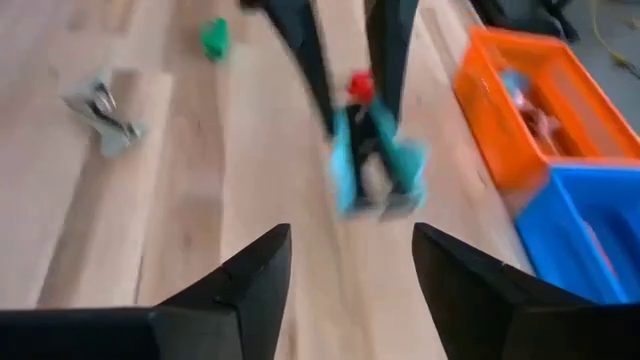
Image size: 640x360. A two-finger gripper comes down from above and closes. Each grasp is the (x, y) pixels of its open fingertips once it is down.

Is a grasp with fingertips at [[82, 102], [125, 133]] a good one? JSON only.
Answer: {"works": false, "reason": "slips"}

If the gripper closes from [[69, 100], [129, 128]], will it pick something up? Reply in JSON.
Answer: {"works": false, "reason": "slips"}

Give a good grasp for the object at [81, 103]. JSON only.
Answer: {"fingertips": [[72, 132], [131, 104]]}

